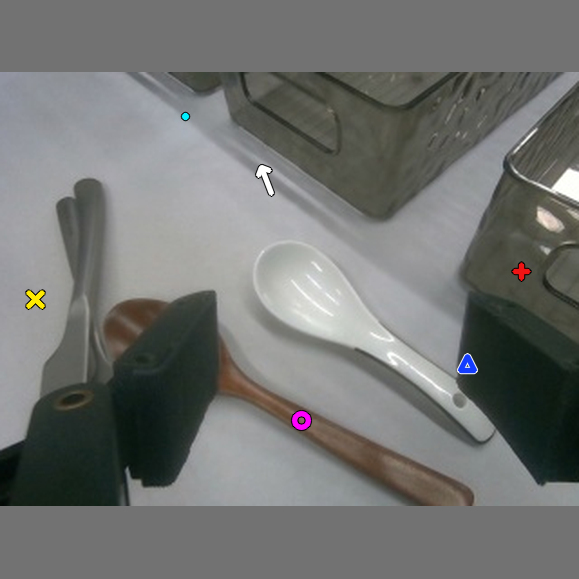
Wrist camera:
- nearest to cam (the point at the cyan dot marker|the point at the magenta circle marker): the point at the magenta circle marker
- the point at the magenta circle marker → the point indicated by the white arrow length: 171 mm
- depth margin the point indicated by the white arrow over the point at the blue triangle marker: 173 mm
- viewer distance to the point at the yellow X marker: 229 mm
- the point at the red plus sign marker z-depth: 171 mm
